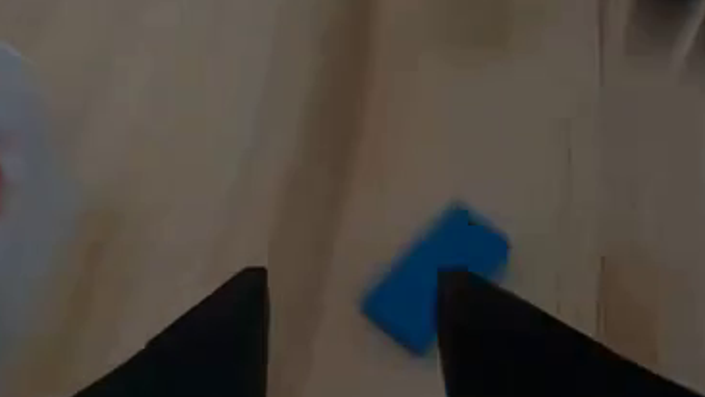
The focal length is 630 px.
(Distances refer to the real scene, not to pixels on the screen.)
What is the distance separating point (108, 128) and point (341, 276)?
0.15 meters

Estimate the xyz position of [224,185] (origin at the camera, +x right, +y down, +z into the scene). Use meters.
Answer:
(-0.062, -0.006, 0.297)

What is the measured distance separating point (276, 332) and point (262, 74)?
142 millimetres

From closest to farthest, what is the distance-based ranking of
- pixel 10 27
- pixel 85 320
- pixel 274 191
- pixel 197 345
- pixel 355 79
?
pixel 197 345
pixel 85 320
pixel 274 191
pixel 355 79
pixel 10 27

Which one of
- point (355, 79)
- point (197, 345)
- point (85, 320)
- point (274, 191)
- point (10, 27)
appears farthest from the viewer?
point (10, 27)

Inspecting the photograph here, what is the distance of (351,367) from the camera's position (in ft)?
0.83

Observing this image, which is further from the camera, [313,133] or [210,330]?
[313,133]

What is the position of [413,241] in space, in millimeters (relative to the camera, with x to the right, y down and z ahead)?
(26, 19, 279)

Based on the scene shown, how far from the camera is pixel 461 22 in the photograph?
342 millimetres

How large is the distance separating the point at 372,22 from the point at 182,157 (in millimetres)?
129

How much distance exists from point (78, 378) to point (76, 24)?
21.5cm

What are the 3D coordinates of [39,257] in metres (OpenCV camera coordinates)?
(-0.137, 0.026, 0.263)

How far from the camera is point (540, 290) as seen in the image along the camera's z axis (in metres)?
0.27

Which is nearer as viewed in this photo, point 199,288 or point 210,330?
point 210,330

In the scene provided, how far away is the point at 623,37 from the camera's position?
0.33m

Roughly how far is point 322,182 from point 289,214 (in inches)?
0.89

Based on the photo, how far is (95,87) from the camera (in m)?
0.33

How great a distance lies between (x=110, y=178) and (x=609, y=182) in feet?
0.77

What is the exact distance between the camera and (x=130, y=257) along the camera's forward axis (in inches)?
11.06

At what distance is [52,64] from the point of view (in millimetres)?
344

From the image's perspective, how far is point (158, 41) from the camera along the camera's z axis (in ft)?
1.14

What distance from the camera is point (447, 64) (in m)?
0.33

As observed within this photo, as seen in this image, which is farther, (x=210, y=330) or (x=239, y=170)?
(x=239, y=170)
